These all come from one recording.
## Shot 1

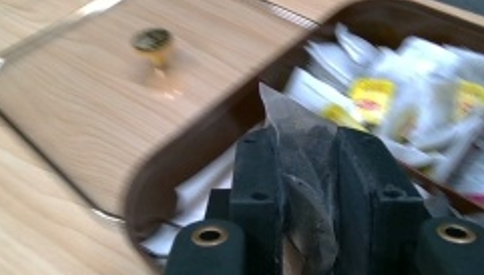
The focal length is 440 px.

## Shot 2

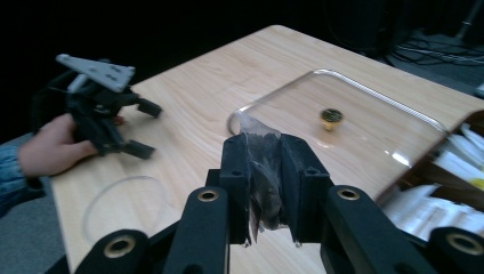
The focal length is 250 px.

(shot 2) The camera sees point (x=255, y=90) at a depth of 46.9 cm.
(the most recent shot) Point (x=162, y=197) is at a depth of 32.6 cm.
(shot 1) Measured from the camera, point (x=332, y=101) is 27.2 cm away.
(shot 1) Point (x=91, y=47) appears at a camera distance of 41.5 cm.
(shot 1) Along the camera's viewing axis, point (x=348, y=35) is 31.7 cm out.
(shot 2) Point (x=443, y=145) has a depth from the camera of 27.5 cm.
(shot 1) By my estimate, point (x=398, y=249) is 7.4 cm from the camera.
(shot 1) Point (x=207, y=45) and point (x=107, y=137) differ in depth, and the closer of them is point (x=107, y=137).
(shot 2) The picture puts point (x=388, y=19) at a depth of 147.8 cm.
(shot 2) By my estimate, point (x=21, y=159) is 34.0 cm from the camera.
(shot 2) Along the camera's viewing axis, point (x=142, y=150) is 35.3 cm out.
